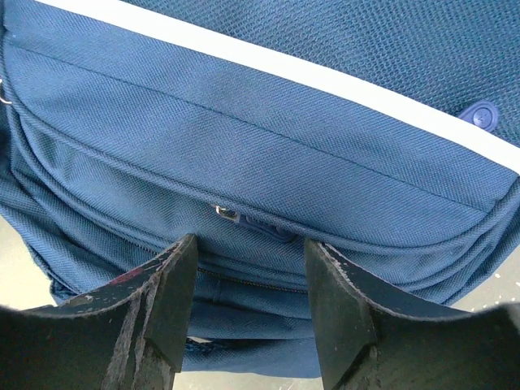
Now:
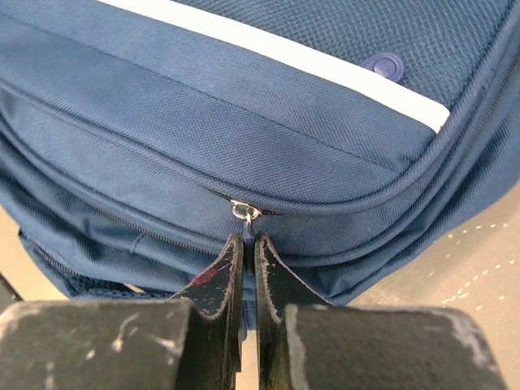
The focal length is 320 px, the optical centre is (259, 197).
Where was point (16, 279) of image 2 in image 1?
out of view
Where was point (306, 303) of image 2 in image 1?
on the gripper
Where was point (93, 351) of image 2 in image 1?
on the gripper
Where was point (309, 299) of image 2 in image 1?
on the gripper
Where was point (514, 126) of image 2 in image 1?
out of view
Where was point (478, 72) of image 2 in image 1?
out of view
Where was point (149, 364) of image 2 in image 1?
on the gripper
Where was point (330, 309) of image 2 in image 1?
on the gripper
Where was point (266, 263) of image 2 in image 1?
on the gripper
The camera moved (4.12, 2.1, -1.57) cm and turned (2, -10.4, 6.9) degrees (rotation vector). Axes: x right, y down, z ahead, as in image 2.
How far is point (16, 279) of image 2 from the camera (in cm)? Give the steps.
Match in image 1: out of view, so can't triangulate
Estimated depth ≈ 24.2 cm
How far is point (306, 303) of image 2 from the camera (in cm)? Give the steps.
Match in image 1: it moves with the camera, so can't triangulate
Estimated depth ≈ 7.5 cm
